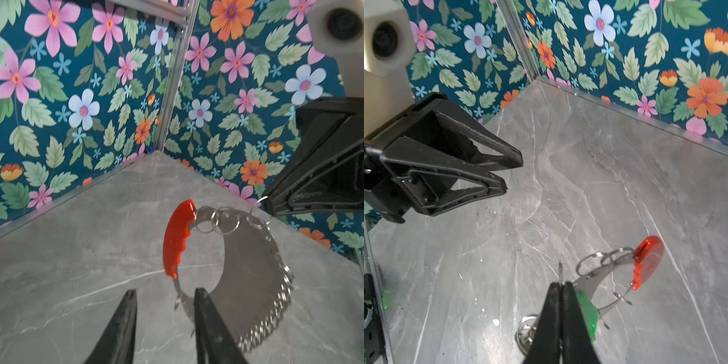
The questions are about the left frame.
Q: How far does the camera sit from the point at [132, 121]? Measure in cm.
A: Depth: 62.7 cm.
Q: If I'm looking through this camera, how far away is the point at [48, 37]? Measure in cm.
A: Looks like 33.0 cm.
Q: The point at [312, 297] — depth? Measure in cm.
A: Maybe 47.4 cm.
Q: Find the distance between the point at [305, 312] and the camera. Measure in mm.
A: That's 441 mm.
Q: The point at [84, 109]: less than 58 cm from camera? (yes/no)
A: yes
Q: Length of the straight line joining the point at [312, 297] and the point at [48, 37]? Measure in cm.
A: About 71.1 cm apart.
